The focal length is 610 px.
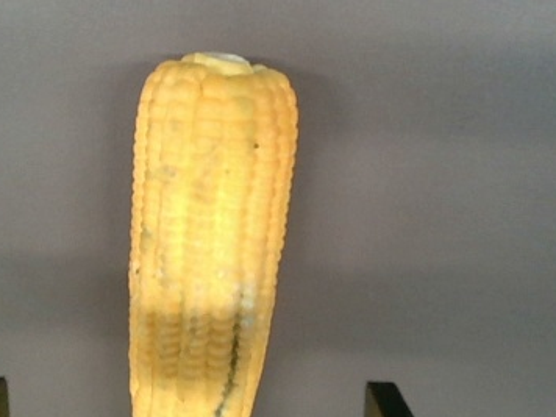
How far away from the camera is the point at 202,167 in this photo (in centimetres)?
16.8

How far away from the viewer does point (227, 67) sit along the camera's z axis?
17.2cm

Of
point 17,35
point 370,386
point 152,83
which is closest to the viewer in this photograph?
point 370,386

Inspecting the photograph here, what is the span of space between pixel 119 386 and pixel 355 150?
0.438ft

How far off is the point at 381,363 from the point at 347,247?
0.052 m

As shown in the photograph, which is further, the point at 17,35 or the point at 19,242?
the point at 19,242

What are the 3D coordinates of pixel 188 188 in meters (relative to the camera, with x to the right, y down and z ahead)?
(-0.026, -0.006, 0.171)

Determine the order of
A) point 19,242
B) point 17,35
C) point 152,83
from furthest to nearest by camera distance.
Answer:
point 19,242, point 17,35, point 152,83

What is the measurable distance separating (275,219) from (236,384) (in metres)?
0.058

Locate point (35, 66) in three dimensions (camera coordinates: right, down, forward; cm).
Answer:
(-8.4, -4.9, 20.0)

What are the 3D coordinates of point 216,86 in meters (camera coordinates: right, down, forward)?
(-0.017, -0.034, 0.166)

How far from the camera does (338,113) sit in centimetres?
21.2

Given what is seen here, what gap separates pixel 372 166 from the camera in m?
0.219

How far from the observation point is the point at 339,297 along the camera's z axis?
23.6cm

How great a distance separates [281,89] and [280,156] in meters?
0.020

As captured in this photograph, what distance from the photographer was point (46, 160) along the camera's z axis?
0.694ft

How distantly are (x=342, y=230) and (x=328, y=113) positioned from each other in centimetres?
4.4

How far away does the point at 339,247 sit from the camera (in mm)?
229

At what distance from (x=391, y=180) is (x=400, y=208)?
0.012 m

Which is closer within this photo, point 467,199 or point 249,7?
point 249,7

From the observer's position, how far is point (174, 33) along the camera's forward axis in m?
0.199

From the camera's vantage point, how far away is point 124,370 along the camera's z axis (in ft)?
0.795
